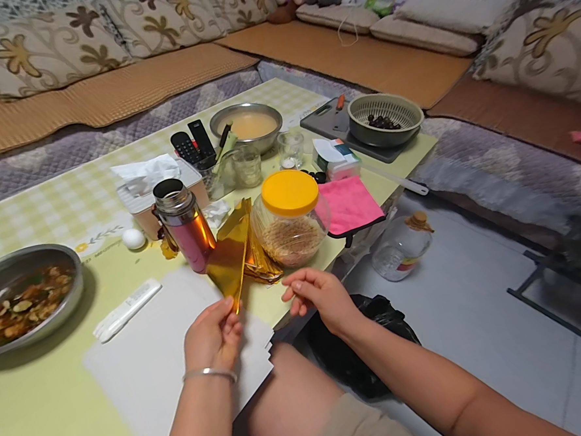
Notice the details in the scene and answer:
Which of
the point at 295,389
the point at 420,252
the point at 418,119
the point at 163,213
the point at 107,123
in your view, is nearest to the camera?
the point at 163,213

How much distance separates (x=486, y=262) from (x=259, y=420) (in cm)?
129.4

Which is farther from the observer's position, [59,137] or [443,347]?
[443,347]

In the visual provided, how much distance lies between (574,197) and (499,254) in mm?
399

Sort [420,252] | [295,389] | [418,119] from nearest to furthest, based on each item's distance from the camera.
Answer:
1. [295,389]
2. [418,119]
3. [420,252]

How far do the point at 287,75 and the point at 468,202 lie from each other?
117.5 cm

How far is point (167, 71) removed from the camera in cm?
136.2

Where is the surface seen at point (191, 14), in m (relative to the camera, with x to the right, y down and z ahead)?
(-0.621, -1.280, 1.561)

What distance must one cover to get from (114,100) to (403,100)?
1246 mm

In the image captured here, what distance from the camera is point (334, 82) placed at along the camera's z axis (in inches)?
50.99

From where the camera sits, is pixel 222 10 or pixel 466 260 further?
pixel 222 10

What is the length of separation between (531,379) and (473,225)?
0.750 meters

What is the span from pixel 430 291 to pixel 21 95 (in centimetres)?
230.0

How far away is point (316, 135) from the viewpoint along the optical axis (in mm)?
853

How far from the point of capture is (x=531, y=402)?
115.7 centimetres

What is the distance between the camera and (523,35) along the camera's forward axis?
3.350 ft

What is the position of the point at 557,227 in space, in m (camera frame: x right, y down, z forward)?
(1.033, 0.037, 0.962)

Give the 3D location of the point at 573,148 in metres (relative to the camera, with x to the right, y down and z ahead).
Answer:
(0.984, -0.243, 0.864)

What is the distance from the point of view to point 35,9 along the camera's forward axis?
127.9 centimetres

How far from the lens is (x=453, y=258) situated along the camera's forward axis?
1.303m

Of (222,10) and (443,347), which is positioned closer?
(443,347)

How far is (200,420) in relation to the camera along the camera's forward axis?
28.3 centimetres

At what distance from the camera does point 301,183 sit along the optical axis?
1.396 feet
